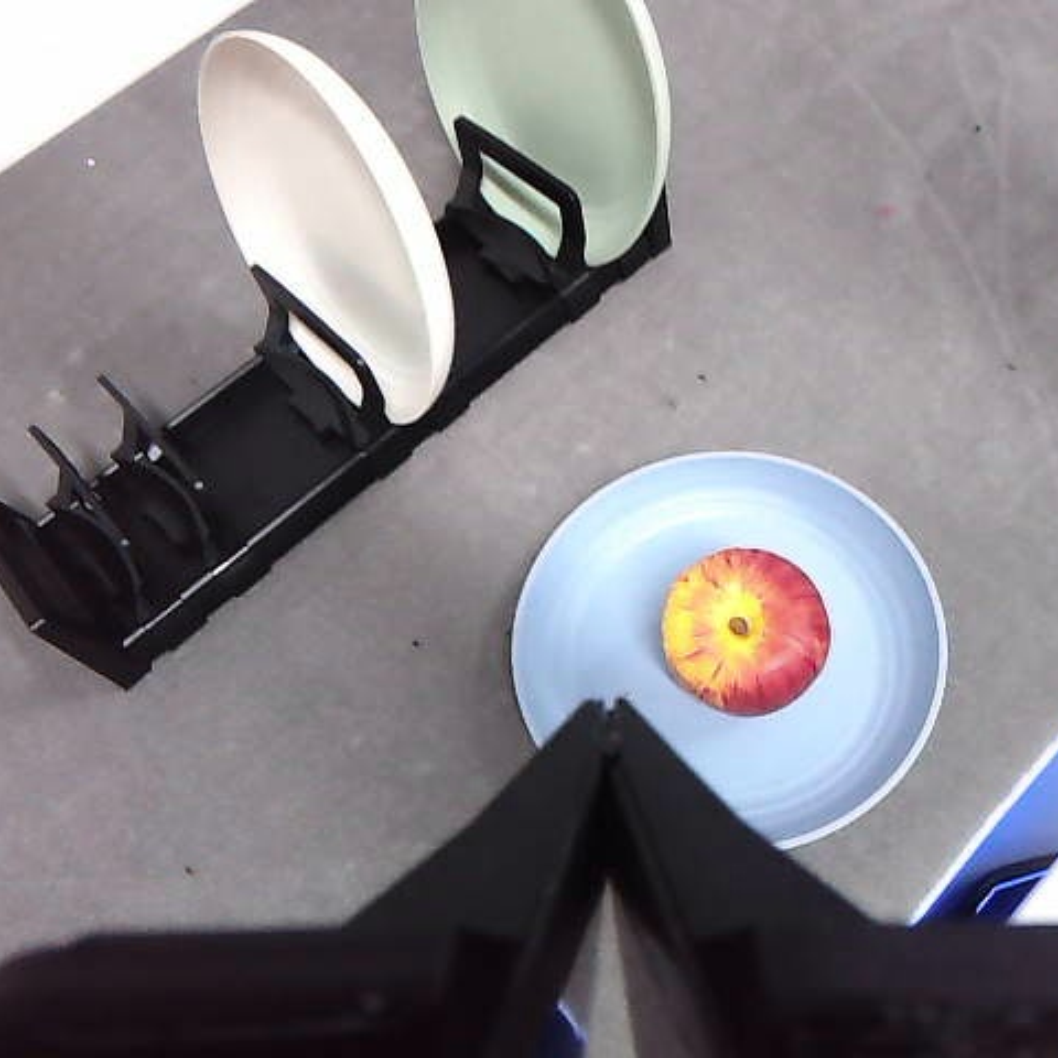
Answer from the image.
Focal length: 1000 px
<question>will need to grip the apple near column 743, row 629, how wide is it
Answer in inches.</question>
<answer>about 3.0 inches</answer>
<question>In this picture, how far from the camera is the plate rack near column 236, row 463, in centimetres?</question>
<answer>about 57.0 centimetres</answer>
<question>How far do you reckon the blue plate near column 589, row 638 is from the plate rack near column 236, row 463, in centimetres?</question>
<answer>about 23.4 centimetres</answer>
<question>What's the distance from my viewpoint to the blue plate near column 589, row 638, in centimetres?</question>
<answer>about 49.2 centimetres</answer>
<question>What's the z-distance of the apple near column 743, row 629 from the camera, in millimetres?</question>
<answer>about 460 millimetres</answer>
